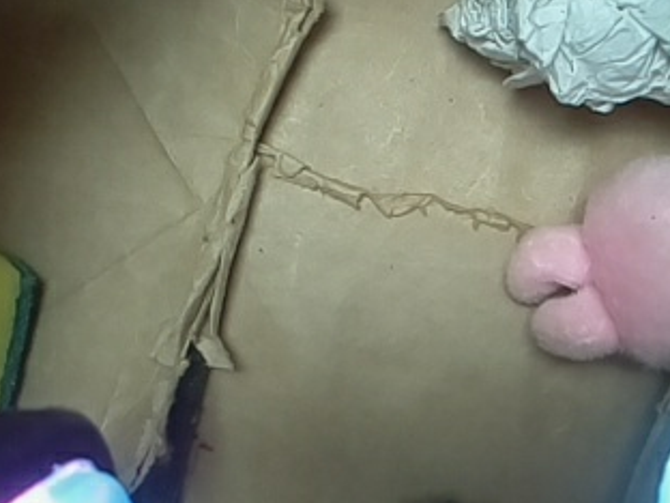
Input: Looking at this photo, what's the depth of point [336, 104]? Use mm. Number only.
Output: 171
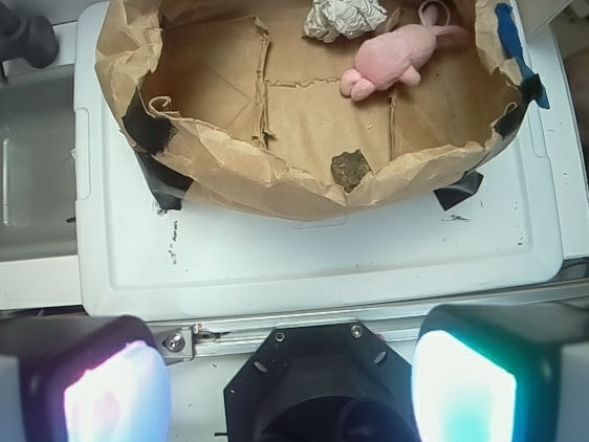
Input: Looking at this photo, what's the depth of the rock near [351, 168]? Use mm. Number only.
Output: 268
